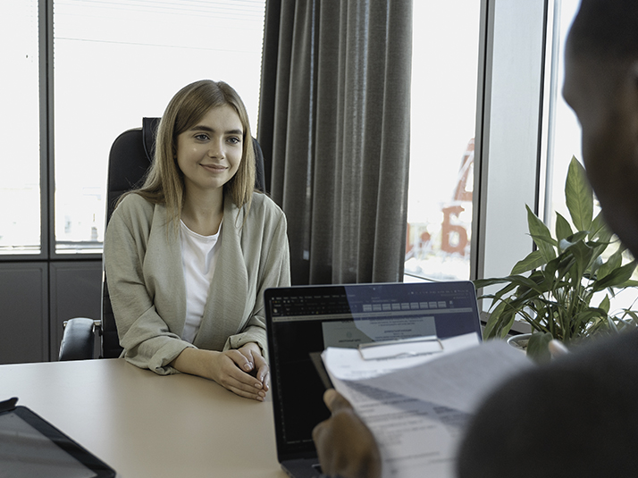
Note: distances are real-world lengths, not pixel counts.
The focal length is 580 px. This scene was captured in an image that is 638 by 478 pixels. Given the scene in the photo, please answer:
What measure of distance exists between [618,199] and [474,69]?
183 cm

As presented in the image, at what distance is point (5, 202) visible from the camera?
2.85 m

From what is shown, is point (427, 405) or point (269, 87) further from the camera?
point (269, 87)

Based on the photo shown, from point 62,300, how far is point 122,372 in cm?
184

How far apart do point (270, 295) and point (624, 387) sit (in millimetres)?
627

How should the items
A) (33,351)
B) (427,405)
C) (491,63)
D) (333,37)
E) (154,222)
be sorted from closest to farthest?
(427,405)
(154,222)
(491,63)
(333,37)
(33,351)

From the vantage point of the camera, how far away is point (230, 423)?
3.27ft

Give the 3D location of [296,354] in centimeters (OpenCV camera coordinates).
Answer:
(-3, 17, 86)

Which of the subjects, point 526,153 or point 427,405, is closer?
point 427,405

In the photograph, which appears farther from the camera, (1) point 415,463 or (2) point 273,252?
(2) point 273,252

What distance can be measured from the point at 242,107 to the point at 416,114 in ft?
2.86

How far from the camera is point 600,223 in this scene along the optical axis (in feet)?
3.73

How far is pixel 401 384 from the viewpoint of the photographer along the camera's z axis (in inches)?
19.6

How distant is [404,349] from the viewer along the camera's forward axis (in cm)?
69

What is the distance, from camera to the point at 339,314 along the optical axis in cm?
86

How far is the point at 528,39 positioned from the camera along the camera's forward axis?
1.86 metres

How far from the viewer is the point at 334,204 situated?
2393mm

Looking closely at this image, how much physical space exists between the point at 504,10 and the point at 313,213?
1107mm

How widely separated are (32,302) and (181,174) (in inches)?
64.0

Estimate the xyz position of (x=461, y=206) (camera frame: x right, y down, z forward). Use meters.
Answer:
(0.51, -0.12, 2.09)

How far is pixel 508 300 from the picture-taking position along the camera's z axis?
4.02ft

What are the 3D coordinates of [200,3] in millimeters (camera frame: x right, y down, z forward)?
(-618, -1231, 3024)

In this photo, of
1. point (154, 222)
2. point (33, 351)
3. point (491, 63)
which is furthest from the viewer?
point (33, 351)
